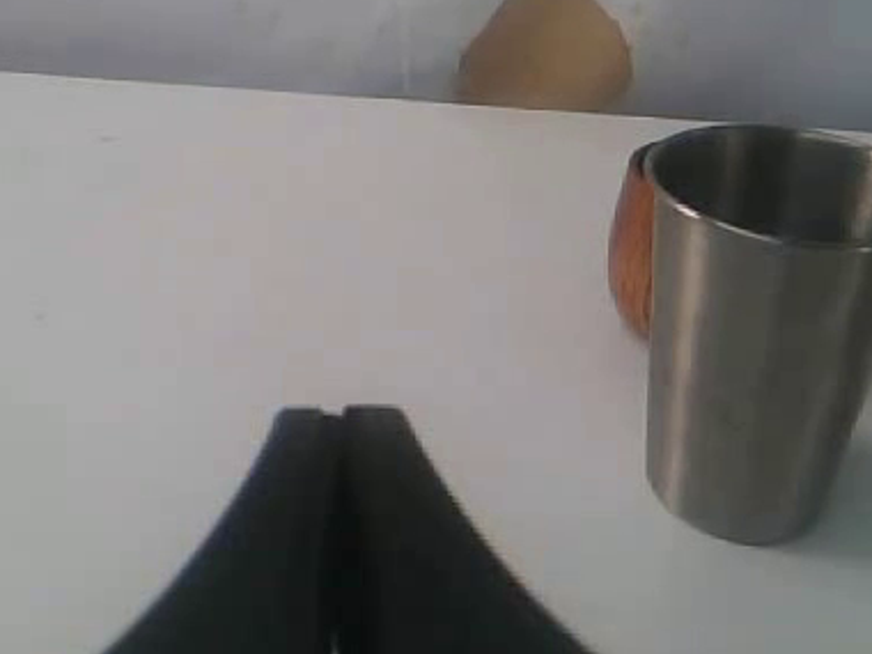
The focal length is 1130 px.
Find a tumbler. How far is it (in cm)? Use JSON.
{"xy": [772, 333], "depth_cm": 32.6}
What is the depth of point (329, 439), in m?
0.107
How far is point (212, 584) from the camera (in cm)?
8.1
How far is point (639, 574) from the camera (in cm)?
35.9
